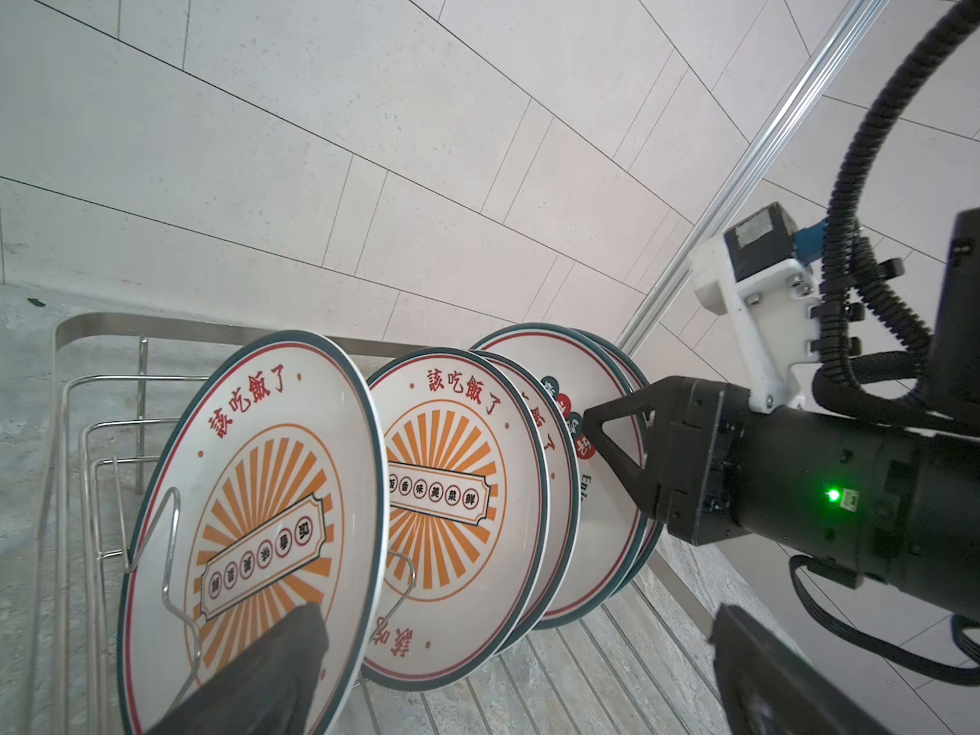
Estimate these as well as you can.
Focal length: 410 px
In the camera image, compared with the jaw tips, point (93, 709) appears lower.
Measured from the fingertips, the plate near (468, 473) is 151 millimetres away.
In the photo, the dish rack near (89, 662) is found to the left of the gripper.
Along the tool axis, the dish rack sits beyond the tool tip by 65 millimetres.
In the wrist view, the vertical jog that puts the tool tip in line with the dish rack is 113 millimetres down.
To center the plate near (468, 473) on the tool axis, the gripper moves 25 millimetres left and 61 millimetres down.
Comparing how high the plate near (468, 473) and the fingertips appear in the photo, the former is higher.
